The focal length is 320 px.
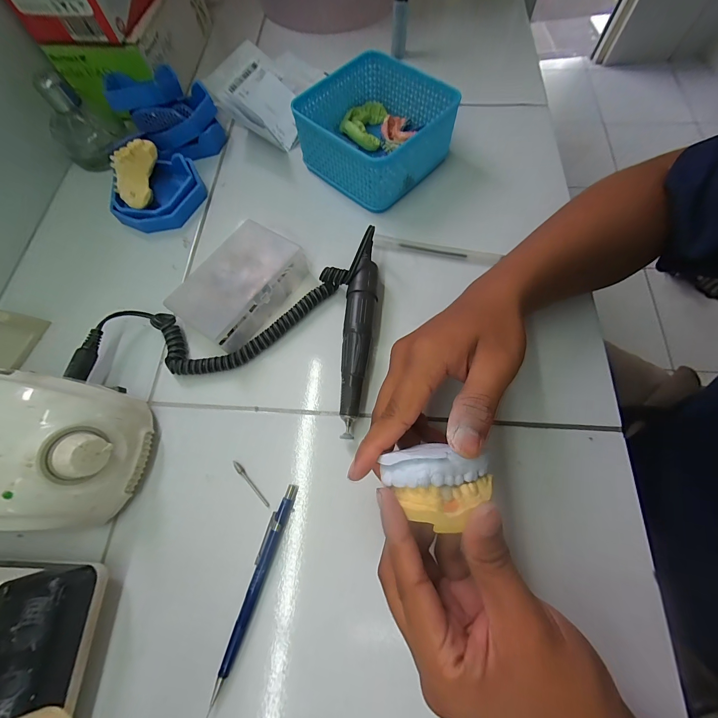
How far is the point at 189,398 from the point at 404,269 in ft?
0.777

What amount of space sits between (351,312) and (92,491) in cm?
22.9

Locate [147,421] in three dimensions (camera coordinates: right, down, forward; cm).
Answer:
(-17.3, 5.1, 26.2)

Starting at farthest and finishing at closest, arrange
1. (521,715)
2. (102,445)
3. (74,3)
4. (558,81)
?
1. (558,81)
2. (74,3)
3. (102,445)
4. (521,715)

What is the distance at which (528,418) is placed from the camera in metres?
0.267

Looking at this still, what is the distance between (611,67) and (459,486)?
2.388 meters

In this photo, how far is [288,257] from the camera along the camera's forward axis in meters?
0.294

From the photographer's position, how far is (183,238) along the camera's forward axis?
0.347m

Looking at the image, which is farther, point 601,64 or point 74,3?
point 601,64

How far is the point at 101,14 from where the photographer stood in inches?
12.45

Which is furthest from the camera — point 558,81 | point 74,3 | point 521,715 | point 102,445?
point 558,81

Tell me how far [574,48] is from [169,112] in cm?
245.4

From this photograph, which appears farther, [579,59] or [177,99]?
[579,59]

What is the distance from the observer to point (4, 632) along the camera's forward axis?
17.5cm

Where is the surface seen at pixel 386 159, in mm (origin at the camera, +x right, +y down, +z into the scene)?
(25, -182, 294)

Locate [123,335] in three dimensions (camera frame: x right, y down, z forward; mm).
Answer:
(-224, -22, 306)

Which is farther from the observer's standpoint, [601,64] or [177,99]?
[601,64]

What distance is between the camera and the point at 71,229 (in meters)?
0.392

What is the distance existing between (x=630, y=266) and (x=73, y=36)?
59.6cm

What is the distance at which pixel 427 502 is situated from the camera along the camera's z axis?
0.169 meters

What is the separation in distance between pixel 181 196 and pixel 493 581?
16.70 inches

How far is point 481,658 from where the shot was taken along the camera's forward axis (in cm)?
14.4

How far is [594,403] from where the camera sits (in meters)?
0.271
